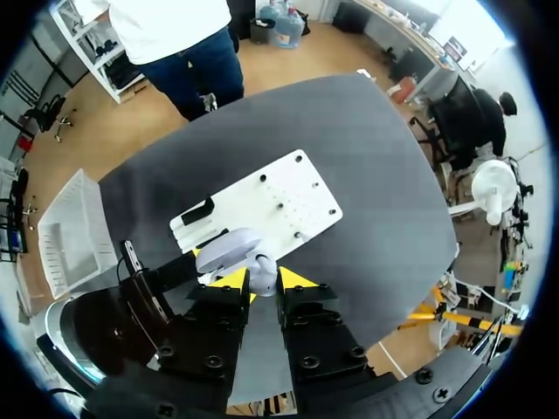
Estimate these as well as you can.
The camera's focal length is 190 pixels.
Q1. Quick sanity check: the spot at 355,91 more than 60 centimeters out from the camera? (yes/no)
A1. no

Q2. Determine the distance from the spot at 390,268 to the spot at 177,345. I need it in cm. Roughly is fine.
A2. 43

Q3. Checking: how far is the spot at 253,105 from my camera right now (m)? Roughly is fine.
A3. 0.38

